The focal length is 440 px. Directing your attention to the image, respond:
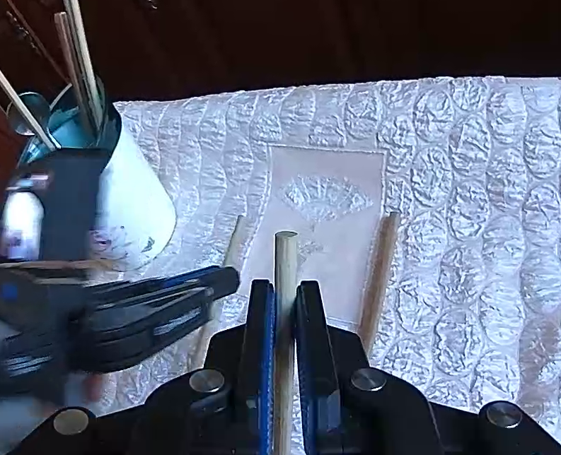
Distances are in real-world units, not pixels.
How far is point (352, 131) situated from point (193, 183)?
6.32 inches

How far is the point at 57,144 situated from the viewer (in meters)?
0.356

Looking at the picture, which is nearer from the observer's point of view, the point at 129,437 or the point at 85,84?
the point at 129,437

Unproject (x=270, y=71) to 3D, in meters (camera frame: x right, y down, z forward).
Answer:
(-0.019, -0.313, 0.838)

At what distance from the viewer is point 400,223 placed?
1.013 ft

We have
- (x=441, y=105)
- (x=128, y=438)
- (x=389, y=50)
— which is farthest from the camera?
(x=389, y=50)

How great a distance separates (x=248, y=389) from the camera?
8.1 cm

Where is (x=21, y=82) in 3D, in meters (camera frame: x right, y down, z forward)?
(-0.741, -0.398, 1.037)

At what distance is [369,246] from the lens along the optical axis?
0.309 metres

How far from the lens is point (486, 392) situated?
0.734 feet

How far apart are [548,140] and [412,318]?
156mm

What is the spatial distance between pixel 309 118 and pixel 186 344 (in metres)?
0.202

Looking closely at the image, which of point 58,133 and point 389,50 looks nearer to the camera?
point 58,133

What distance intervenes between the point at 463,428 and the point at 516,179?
0.813 ft

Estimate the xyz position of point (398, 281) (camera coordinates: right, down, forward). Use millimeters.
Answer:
(80, 37, 287)

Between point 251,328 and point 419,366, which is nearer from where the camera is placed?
point 251,328

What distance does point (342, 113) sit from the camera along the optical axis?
1.091 ft

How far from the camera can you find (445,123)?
0.296m

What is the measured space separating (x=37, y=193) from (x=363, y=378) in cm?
16.0

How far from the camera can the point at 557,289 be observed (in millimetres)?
237

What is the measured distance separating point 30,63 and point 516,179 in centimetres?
115.0

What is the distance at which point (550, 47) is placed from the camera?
60.6cm

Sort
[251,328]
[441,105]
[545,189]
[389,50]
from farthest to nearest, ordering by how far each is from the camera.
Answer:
[389,50] > [441,105] > [545,189] > [251,328]
